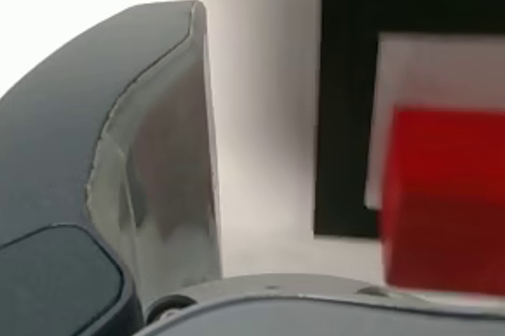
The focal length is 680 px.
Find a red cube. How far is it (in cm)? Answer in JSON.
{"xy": [467, 201], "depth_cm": 18.2}
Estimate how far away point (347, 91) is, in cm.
21.4
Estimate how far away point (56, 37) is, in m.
0.221
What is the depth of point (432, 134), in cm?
20.2
